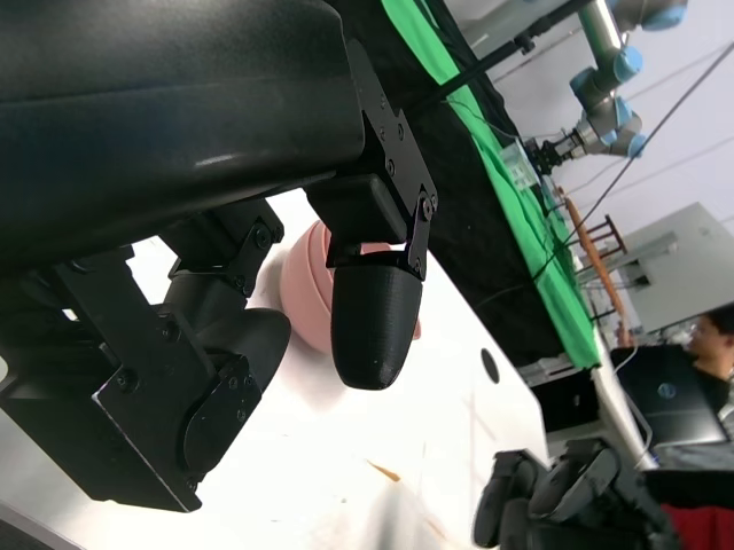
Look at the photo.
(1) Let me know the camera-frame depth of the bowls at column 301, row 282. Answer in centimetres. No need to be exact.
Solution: 32 centimetres.
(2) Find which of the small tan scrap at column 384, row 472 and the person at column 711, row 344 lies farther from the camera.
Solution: The person.
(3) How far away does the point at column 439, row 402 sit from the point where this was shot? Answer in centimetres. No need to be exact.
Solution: 51 centimetres.
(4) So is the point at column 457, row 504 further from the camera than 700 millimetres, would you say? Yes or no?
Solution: No.
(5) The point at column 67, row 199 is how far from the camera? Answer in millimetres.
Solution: 53 millimetres.
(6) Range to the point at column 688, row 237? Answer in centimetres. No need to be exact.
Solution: 151 centimetres.
